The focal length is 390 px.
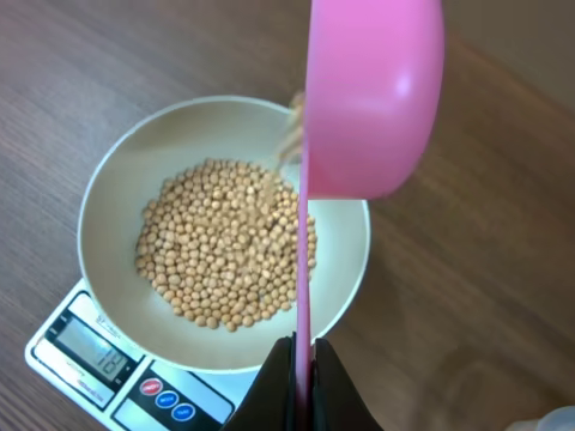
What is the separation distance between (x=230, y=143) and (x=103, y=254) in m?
0.11

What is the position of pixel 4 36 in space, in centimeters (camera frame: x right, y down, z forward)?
(-26.6, -16.9, 37.3)

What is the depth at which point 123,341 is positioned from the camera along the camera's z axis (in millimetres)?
280

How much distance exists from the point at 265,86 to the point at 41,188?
21.7 cm

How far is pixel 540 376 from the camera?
317 millimetres

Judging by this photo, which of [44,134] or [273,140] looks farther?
[44,134]

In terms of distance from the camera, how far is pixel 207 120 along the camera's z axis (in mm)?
264

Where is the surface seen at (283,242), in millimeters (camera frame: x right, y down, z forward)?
(-3, 19, 281)

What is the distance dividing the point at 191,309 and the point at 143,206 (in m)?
0.08

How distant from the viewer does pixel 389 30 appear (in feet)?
0.30

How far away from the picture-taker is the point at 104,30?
38.5 centimetres

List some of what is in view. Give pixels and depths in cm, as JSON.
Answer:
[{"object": "scoop", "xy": [374, 96], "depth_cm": 9.4}, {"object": "bowl", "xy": [114, 204], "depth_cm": 25.0}]

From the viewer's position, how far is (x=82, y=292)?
0.937ft

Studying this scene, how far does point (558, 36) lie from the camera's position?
0.43 metres

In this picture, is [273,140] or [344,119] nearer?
[344,119]

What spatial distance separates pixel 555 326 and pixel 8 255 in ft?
1.51

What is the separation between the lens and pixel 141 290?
0.26m

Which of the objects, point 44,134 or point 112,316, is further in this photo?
point 44,134
